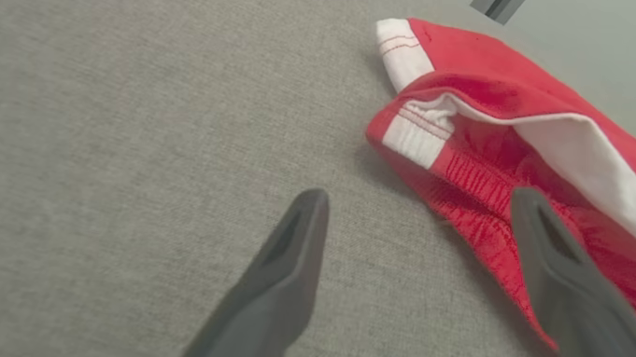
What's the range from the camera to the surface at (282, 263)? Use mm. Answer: 86
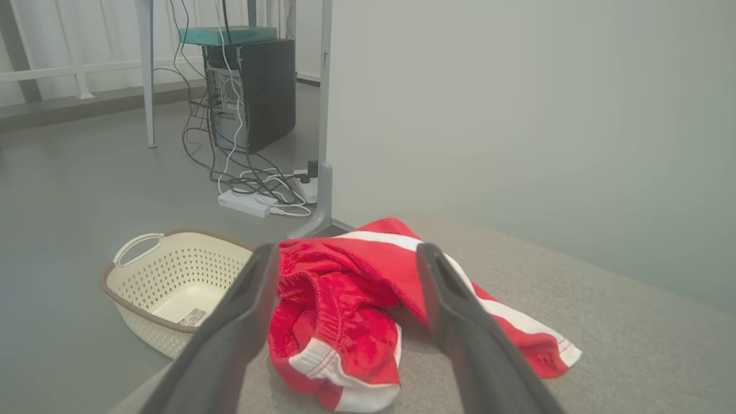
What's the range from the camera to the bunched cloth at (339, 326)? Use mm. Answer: 201
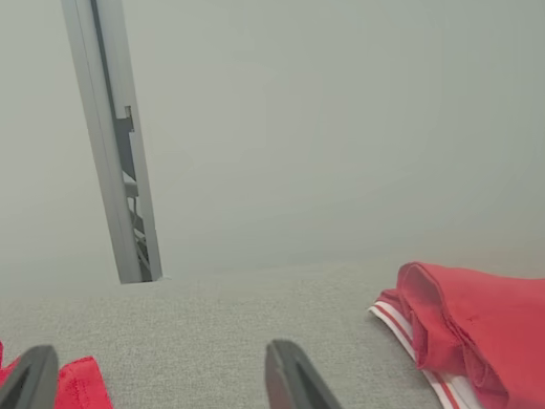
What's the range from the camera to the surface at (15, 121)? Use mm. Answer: 690
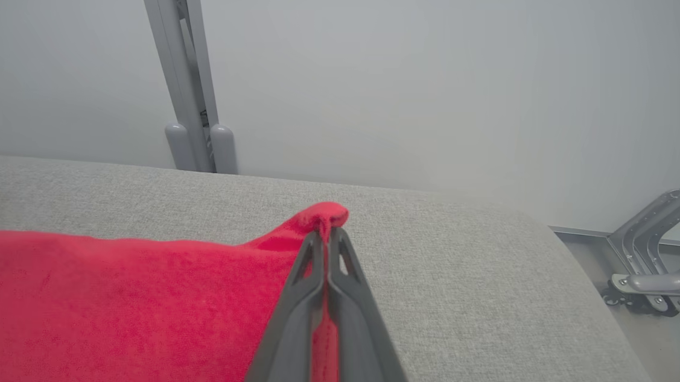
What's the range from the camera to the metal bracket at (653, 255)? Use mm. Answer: 733
